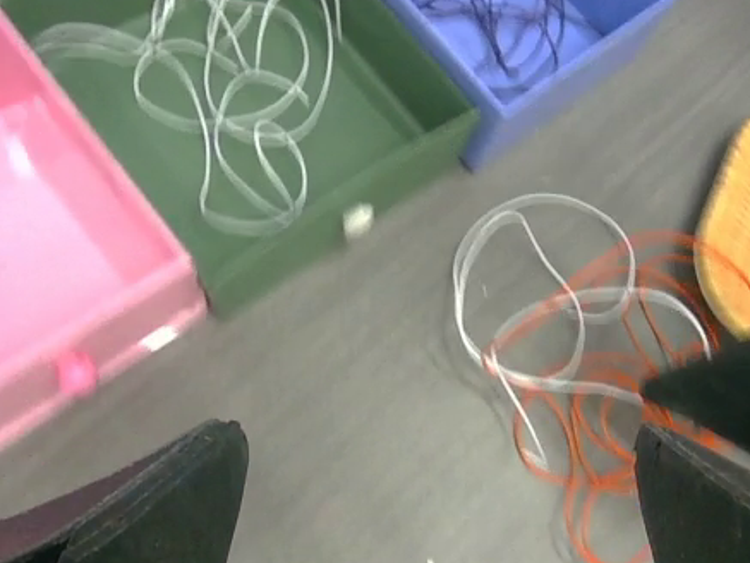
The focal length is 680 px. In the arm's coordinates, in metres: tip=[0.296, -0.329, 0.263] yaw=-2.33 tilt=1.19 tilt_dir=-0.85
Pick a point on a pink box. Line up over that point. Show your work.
Pink box: at (47, 275)
Going straight down, the gripper lands at: (345, 517)
Offset right in the image ≈ -0.171 m
Offset up in the image ≈ 0.126 m
Image right, in the arm's axes = (cos(yaw), sin(yaw)) = (cos(-2.33), sin(-2.33)) = (-0.688, -0.725)
Image up, in the arm's axes = (-sin(yaw), cos(yaw)) = (0.725, -0.688)
Move = offset right × image right + offset up × image up = -0.171 × (-0.688, -0.725) + 0.126 × (0.725, -0.688) = (0.209, 0.037) m
New position = tip + move = (0.296, -0.329) + (0.209, 0.037) = (0.505, -0.292) m
Length of the move = √(0.209² + 0.037²) = 0.212 m
Lined up before moving (within 0.02 m)? 0.212 ≥ 0.02, so no
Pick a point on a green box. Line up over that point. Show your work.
Green box: at (397, 124)
Going straight down, the gripper lands at: (345, 517)
Offset right in the image ≈ 0.021 m
Offset up in the image ≈ 0.253 m
Image right, in the arm's axes = (cos(yaw), sin(yaw)) = (cos(-2.33), sin(-2.33)) = (-0.688, -0.725)
Image up, in the arm's axes = (-sin(yaw), cos(yaw)) = (0.725, -0.688)
Move = offset right × image right + offset up × image up = 0.021 × (-0.688, -0.725) + 0.253 × (0.725, -0.688) = (0.169, -0.189) m
New position = tip + move = (0.296, -0.329) + (0.169, -0.189) = (0.465, -0.518) m
Length of the move = √(0.169² + (-0.189)²) = 0.254 m
Lined up before moving (within 0.02 m)? 0.254 ≥ 0.02, so no
